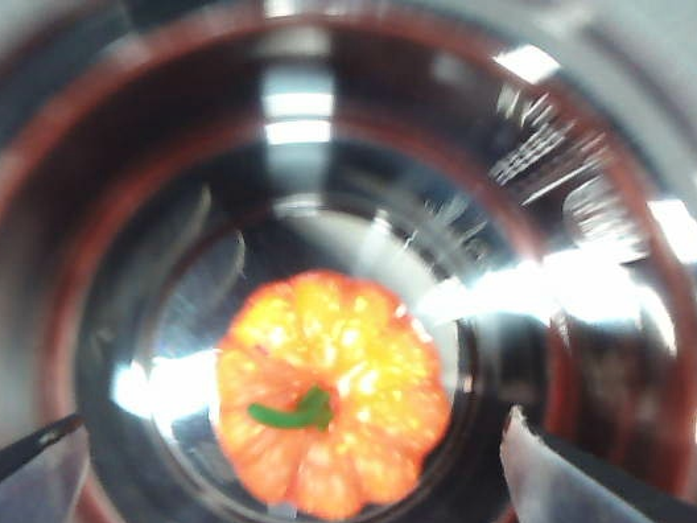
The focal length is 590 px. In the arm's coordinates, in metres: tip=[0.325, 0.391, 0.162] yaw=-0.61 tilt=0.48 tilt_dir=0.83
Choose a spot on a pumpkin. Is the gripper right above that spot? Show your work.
Pumpkin: at (334, 392)
Where the gripper would land: (287, 418)
Gap right in the picture ≈ 0.014 m
Gap up in the picture ≈ 0.008 m
Picture right, in the arm's axes = (cos(yaw), sin(yaw)) = (cos(-0.61), sin(-0.61)) = (0.820, -0.573)
Picture up, in the arm's axes = (-sin(yaw), cos(yaw)) = (0.573, 0.820)
Move = gap right * picture right + gap up * picture up = 0.014 * (0.820, -0.573) + 0.008 * (0.573, 0.820) = (0.016, -0.001) m
Target = tip + move = (0.325, 0.391) + (0.016, -0.001) = (0.341, 0.390) m
Distance to move = sqrt(0.016^2 + (-0.001)^2) = 0.016 m
Lined up (within 0.02 m)? 0.016 < 0.02, so yes
